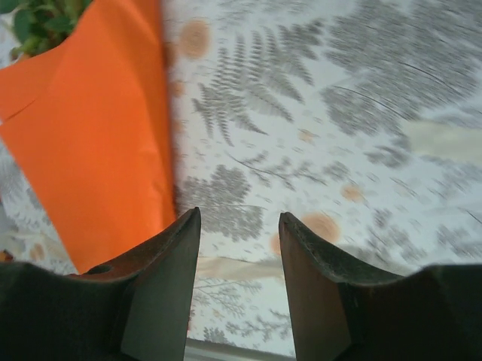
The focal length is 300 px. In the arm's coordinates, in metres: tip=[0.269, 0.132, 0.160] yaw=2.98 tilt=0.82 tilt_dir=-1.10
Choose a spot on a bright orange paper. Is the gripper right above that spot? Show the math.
Bright orange paper: pixel (84, 112)
Going straight down, the gripper lands at: (327, 169)
Gap right in the image ≈ -0.263 m
Gap up in the image ≈ 0.049 m
Image right, in the arm's axes = (cos(yaw), sin(yaw)) = (cos(2.98), sin(2.98)) = (-0.987, 0.161)
Image up, in the arm's axes = (-sin(yaw), cos(yaw)) = (-0.161, -0.987)
Move = gap right * image right + gap up * image up = -0.263 * (-0.987, 0.161) + 0.049 * (-0.161, -0.987) = (0.252, -0.091) m
Goal = tip + move = (0.269, 0.132) + (0.252, -0.091) = (0.521, 0.041) m
Length of the move = sqrt(0.252^2 + (-0.091)^2) = 0.268 m
Lined up (within 0.02 m)? 0.268 >= 0.02, so no
